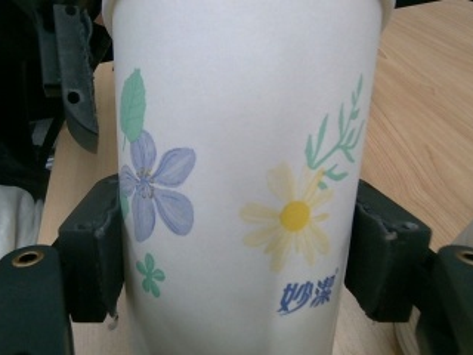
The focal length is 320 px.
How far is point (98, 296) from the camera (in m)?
0.069
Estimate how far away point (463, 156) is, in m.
0.276
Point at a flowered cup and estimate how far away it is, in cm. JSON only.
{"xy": [244, 73], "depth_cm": 5.4}
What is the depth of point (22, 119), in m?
0.357
